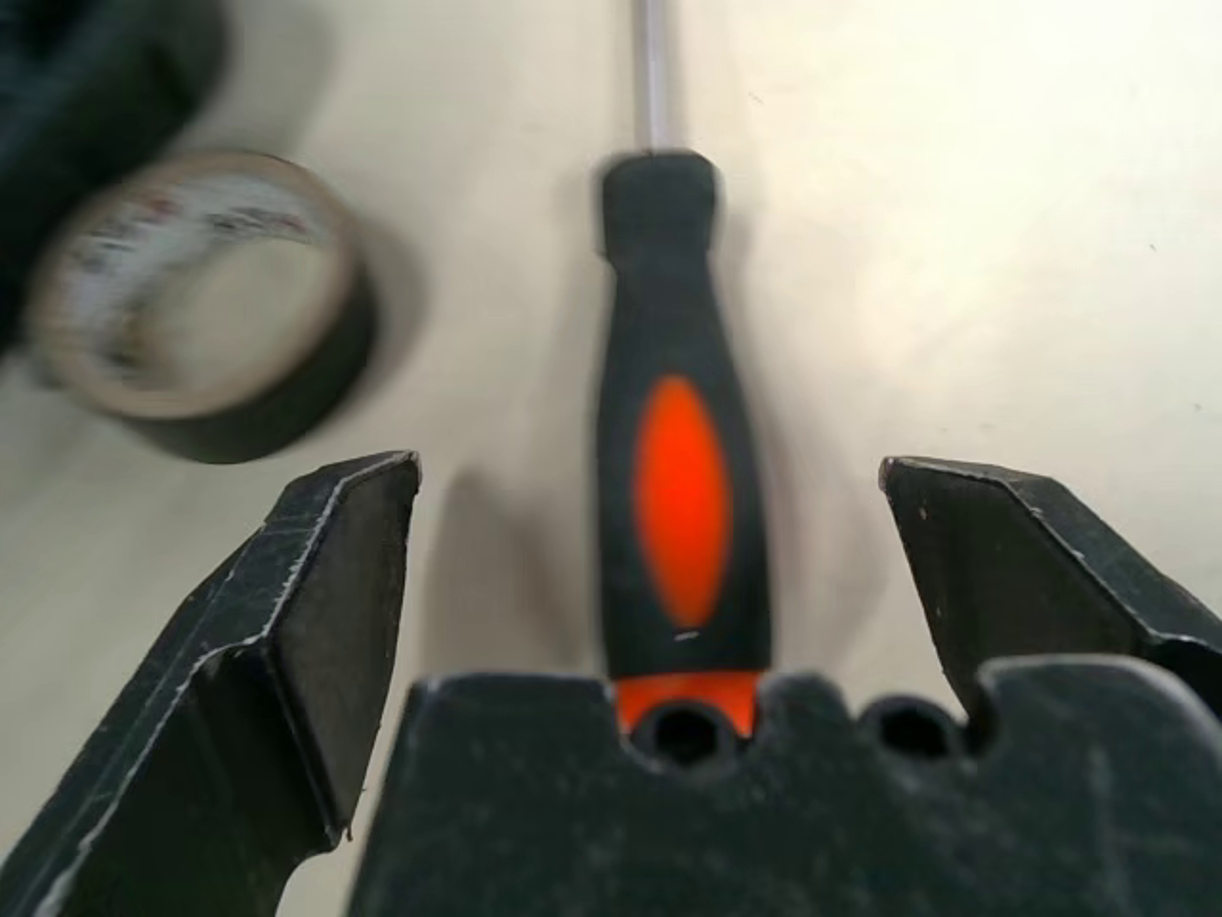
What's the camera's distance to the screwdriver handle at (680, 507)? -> 9.8 centimetres.
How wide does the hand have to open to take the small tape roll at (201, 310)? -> 5.1 centimetres.
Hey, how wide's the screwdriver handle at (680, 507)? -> 2.0 centimetres.
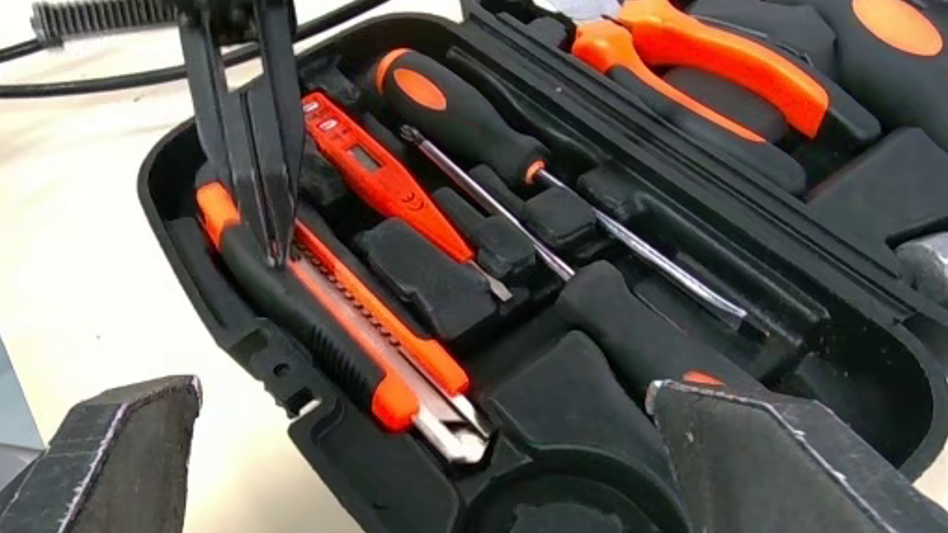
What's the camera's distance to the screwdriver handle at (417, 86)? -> 27.0 centimetres.
